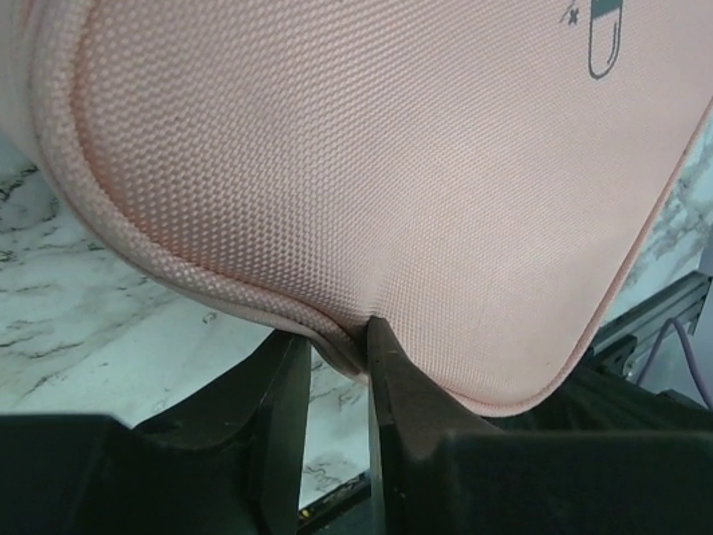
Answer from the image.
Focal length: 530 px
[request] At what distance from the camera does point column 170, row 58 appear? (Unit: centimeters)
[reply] Estimated at 9.7 cm.
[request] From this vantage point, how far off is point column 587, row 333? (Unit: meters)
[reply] Around 0.227 m.
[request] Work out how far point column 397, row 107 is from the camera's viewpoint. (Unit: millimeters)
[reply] Maybe 129 mm.
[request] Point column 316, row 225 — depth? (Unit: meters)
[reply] About 0.125 m from the camera.
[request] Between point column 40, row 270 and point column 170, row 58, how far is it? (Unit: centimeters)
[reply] I'd say 11.4 cm.
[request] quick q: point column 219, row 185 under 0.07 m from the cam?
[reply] nope
